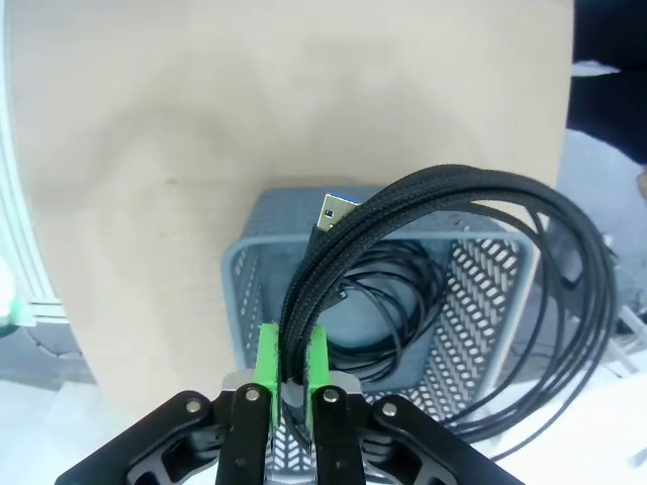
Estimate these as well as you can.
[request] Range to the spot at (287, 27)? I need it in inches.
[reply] It's roughly 10.6 inches from the lens.
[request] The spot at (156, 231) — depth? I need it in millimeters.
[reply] It's about 347 millimeters away.
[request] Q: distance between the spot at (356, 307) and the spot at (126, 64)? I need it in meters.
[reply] 0.342 meters
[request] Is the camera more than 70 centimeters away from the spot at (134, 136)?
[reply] No.
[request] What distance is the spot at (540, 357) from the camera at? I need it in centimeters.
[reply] Roughly 172.4 centimeters.
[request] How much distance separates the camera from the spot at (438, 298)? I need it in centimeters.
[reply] Roughly 39.8 centimeters.
